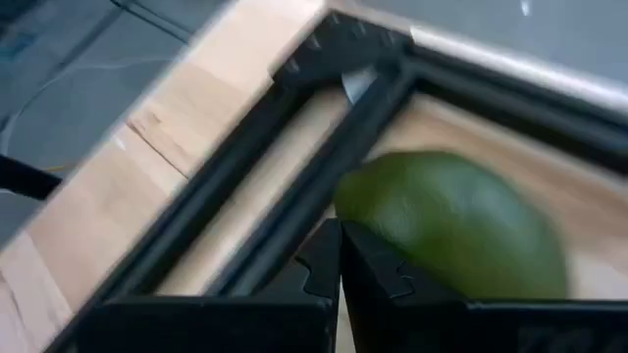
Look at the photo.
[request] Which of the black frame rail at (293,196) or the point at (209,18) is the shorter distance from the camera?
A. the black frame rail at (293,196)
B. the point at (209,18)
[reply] A
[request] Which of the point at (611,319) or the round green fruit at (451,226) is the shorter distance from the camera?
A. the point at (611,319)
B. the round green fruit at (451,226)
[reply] A
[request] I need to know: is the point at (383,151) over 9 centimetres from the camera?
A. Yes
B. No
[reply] A
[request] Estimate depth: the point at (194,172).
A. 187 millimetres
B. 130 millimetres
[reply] A
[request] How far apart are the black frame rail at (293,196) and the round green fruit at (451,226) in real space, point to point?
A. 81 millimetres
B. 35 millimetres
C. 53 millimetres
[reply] A
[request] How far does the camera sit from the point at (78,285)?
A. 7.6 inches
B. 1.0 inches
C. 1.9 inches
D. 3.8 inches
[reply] A
